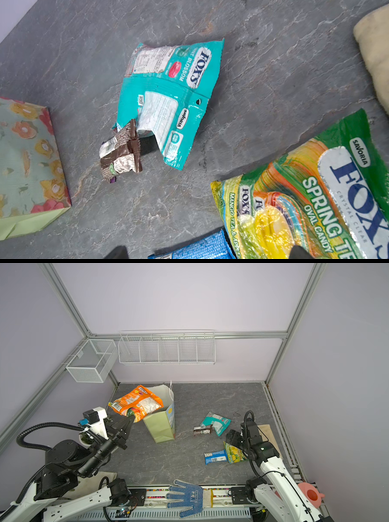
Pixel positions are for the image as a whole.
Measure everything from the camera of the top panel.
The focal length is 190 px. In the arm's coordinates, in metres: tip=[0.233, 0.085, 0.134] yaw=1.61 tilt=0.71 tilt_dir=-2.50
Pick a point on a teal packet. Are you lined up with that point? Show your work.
Teal packet: pixel (168, 97)
Spot straight below the gripper: (248, 216)
Error right in the image ≈ -0.074 m
Error up in the image ≈ 0.110 m
Image right, in the arm's axes = (cos(yaw), sin(yaw)) = (cos(1.61), sin(1.61)) = (-0.039, 0.999)
Image up, in the arm's axes = (-sin(yaw), cos(yaw)) = (-0.999, -0.039)
Move = error right × image right + error up × image up = -0.074 × (-0.039, 0.999) + 0.110 × (-0.999, -0.039) = (-0.107, -0.078) m
New position = tip + move = (0.233, 0.085) + (-0.107, -0.078) = (0.126, 0.007) m
Length of the move = √((-0.107)² + (-0.078)²) = 0.132 m
Lined up (within 0.02 m)? 0.132 ≥ 0.02, so no
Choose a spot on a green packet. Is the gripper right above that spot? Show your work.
Green packet: pixel (329, 213)
Spot straight below the gripper: (248, 216)
Error right in the image ≈ 0.064 m
Error up in the image ≈ 0.007 m
Image right, in the arm's axes = (cos(yaw), sin(yaw)) = (cos(1.61), sin(1.61)) = (-0.039, 0.999)
Image up, in the arm's axes = (-sin(yaw), cos(yaw)) = (-0.999, -0.039)
Move = error right × image right + error up × image up = 0.064 × (-0.039, 0.999) + 0.007 × (-0.999, -0.039) = (-0.009, 0.064) m
New position = tip + move = (0.233, 0.085) + (-0.009, 0.064) = (0.224, 0.149) m
Length of the move = √((-0.009)² + 0.064²) = 0.065 m
Lined up (within 0.02 m)? 0.065 ≥ 0.02, so no
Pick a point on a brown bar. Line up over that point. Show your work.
Brown bar: pixel (122, 153)
Spot straight below the gripper: (248, 216)
Error right in the image ≈ -0.143 m
Error up in the image ≈ 0.059 m
Image right, in the arm's axes = (cos(yaw), sin(yaw)) = (cos(1.61), sin(1.61)) = (-0.039, 0.999)
Image up, in the arm's axes = (-sin(yaw), cos(yaw)) = (-0.999, -0.039)
Move = error right × image right + error up × image up = -0.143 × (-0.039, 0.999) + 0.059 × (-0.999, -0.039) = (-0.053, -0.145) m
New position = tip + move = (0.233, 0.085) + (-0.053, -0.145) = (0.180, -0.060) m
Length of the move = √((-0.053)² + (-0.145)²) = 0.154 m
Lined up before the move (within 0.02 m)? 0.154 ≥ 0.02, so no
